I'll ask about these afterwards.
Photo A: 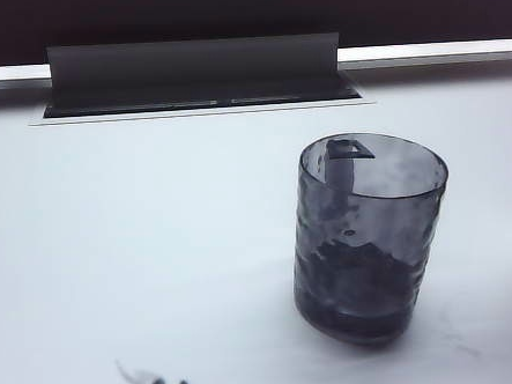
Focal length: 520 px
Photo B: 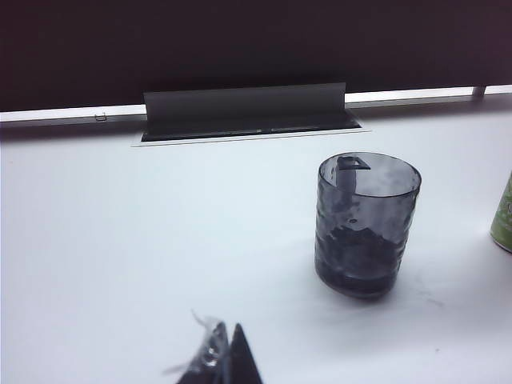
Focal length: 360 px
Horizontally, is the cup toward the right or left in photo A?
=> Right.
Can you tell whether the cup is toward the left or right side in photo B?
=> Right.
